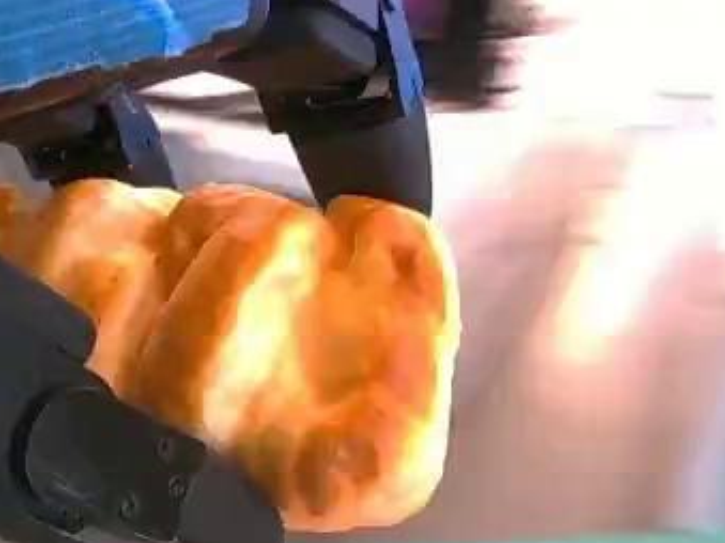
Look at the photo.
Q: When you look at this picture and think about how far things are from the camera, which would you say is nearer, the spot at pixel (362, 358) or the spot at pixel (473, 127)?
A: The spot at pixel (362, 358)
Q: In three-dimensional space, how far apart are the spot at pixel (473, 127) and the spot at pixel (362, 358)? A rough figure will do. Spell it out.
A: One hundred sixty-four centimetres
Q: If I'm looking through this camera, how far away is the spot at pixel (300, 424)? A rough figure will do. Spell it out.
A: Thirteen centimetres
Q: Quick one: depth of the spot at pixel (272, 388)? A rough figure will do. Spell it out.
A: Thirteen centimetres
